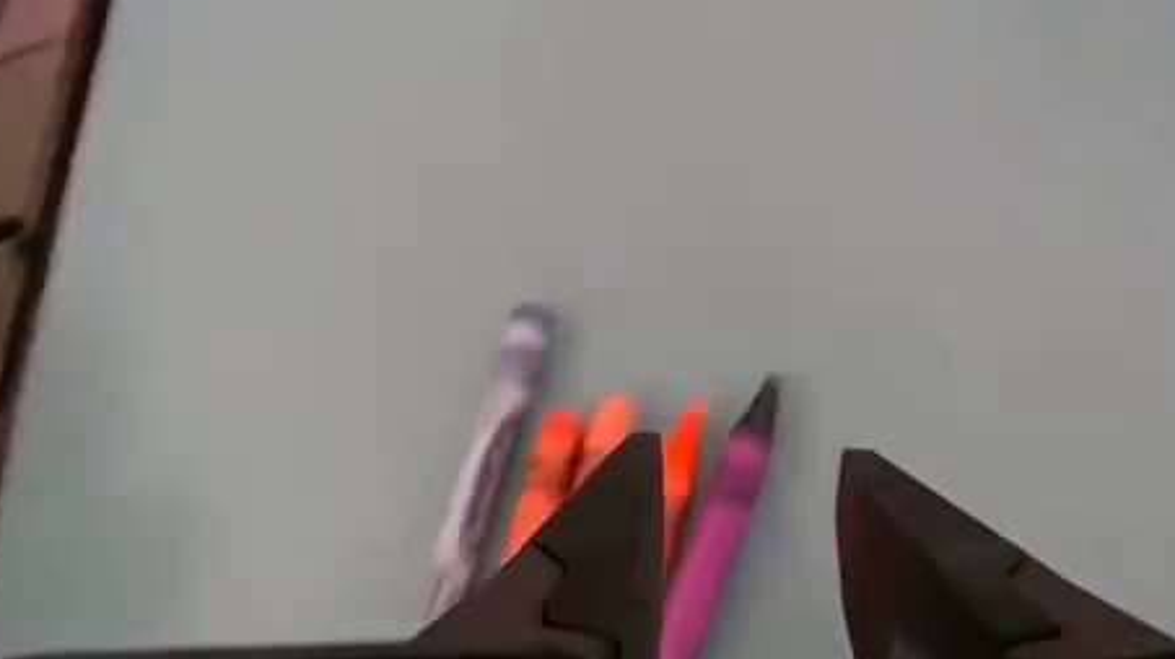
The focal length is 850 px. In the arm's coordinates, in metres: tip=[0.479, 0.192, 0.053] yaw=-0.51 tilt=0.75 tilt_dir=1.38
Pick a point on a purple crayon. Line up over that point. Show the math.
Purple crayon: pixel (714, 540)
Going straight down, the gripper lands at: (801, 525)
Error right in the image ≈ -0.013 m
Error up in the image ≈ -0.003 m
Image right, in the arm's axes = (cos(yaw), sin(yaw)) = (cos(-0.51), sin(-0.51)) = (0.873, -0.488)
Image up, in the arm's axes = (-sin(yaw), cos(yaw)) = (0.488, 0.873)
Move = error right · image right + error up · image up = -0.013 · (0.873, -0.488) + (-0.003) · (0.488, 0.873) = (-0.013, 0.004) m
Target = tip + move = (0.479, 0.192) + (-0.013, 0.004) = (0.466, 0.196) m
Length of the move = √((-0.013)² + 0.004²) = 0.014 m
Lined up already (within 0.02 m)? 0.014 < 0.02, so yes
